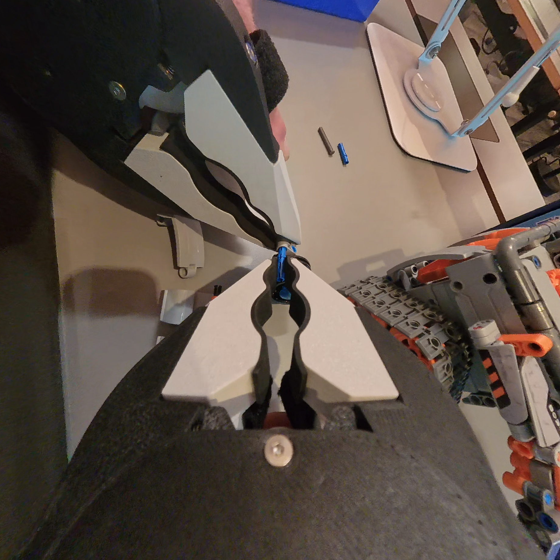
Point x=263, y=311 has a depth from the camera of 0.102 m.
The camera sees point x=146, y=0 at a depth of 0.072 m.
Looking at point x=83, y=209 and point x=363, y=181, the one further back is point x=363, y=181.
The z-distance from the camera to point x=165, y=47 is 0.082 m.
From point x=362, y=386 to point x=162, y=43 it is 0.124 m.
